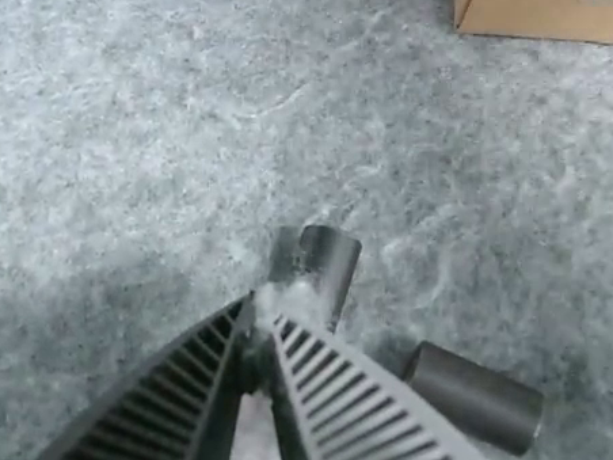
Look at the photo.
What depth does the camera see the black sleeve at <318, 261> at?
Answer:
6.6 in
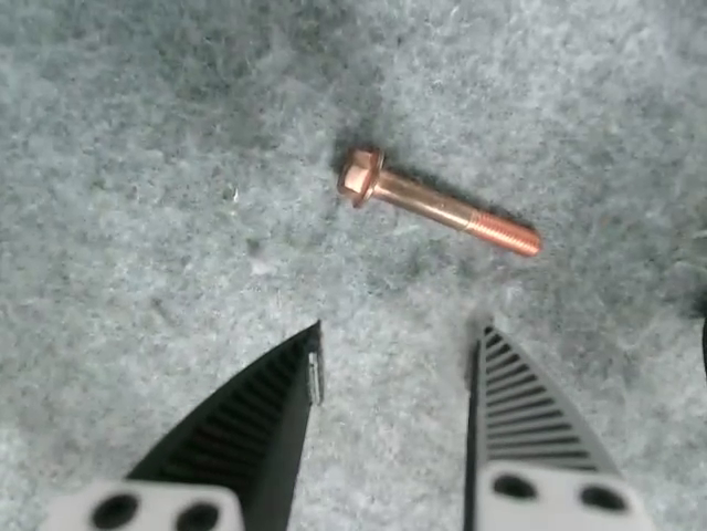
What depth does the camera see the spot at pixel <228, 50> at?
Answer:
6.1 in
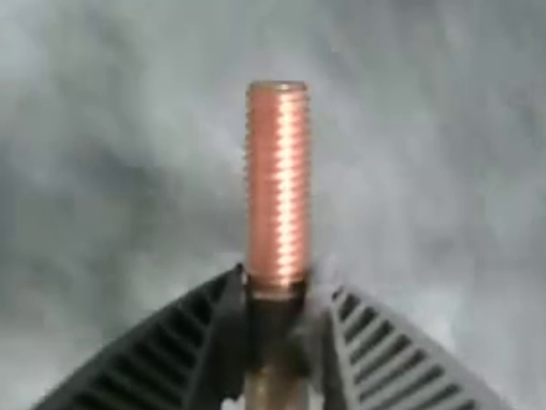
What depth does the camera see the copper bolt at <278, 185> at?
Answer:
4.9 in
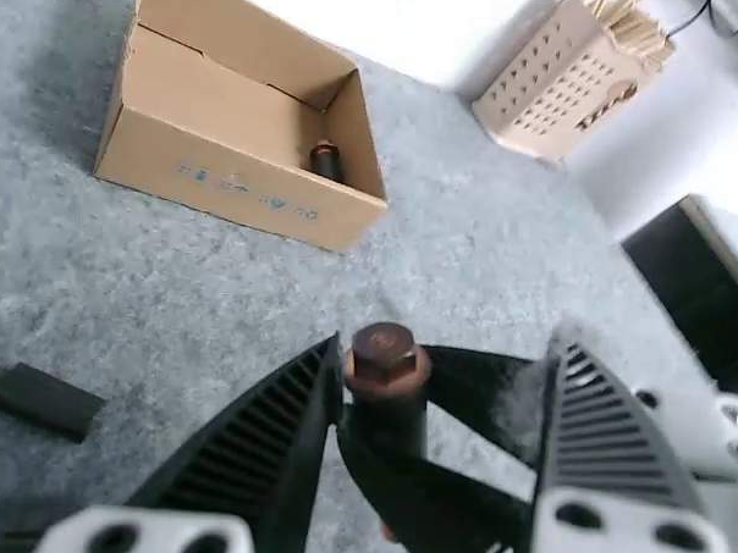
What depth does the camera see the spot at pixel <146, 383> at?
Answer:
9.1 in
